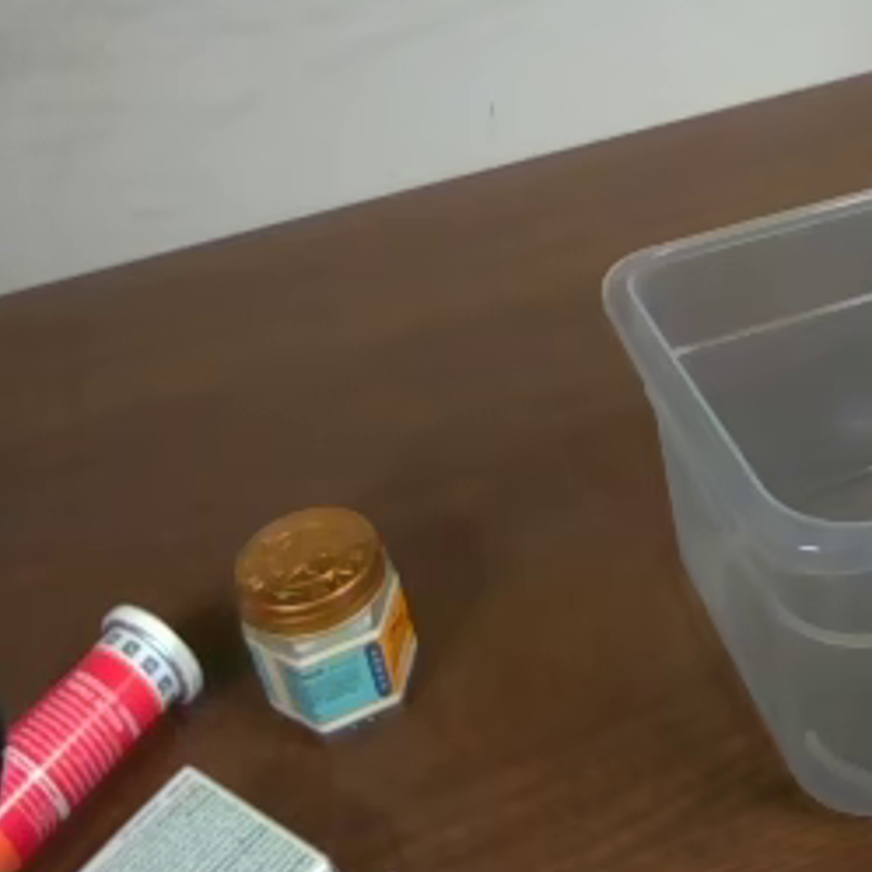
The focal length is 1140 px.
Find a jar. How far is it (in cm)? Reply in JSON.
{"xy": [316, 579], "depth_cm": 29.5}
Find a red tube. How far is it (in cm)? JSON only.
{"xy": [138, 674], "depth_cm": 30.8}
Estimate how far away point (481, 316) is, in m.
0.505
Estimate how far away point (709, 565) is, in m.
0.300
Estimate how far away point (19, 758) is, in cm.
28.5
